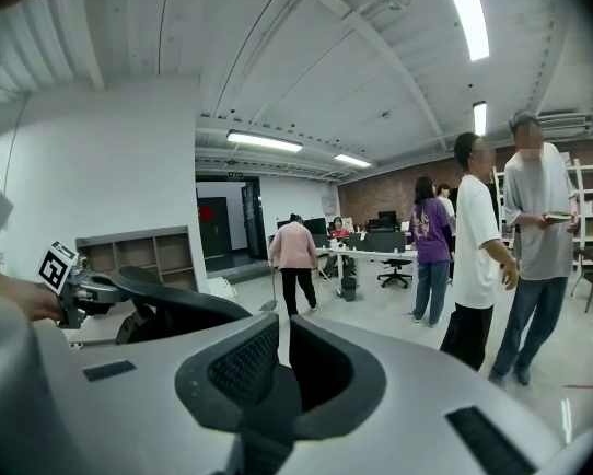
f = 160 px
the spot at pixel <154, 184> depth (from camera) ... 1.04 m
the spot at pixel <224, 206> camera depth ... 4.26 m
nearer of the spot at pixel <427, 294> and the spot at pixel <379, 169> ... The spot at pixel <427, 294>
nearer to lens (the spot at pixel <323, 310> / the spot at pixel <270, 183>) ... The spot at pixel <323, 310>
the spot at pixel <345, 150> camera range ... 3.80 m
dist the spot at pixel <345, 150> to the spot at pixel <154, 184> ... 4.04 m
